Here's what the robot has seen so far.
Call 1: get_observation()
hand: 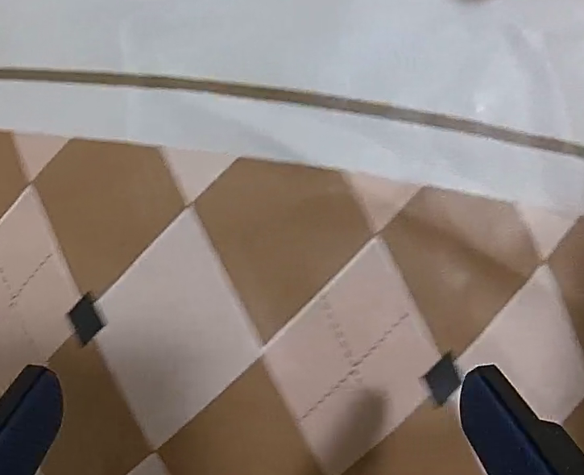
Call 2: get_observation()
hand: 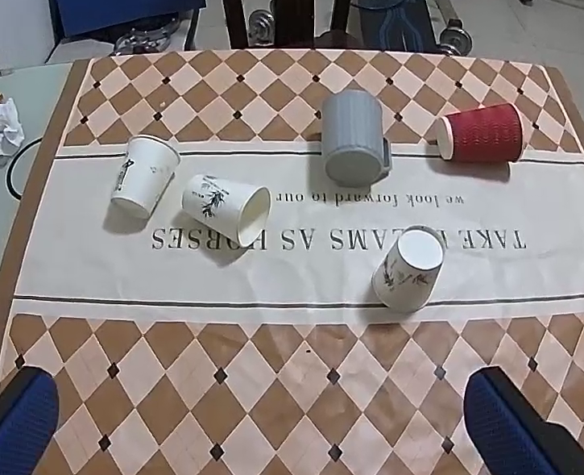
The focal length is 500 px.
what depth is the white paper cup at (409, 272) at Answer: 50.3 centimeters
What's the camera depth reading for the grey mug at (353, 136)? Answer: 60.2 centimeters
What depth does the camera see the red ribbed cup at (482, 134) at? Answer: 63.2 centimeters
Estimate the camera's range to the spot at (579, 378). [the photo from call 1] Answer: 15.3 centimeters
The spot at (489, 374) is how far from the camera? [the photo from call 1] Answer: 10.7 centimeters
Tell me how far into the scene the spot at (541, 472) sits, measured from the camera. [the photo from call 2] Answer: 7.8 centimeters
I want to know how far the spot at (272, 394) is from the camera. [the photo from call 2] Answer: 50.5 centimeters
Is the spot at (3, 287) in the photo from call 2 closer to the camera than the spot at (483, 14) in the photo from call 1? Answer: No
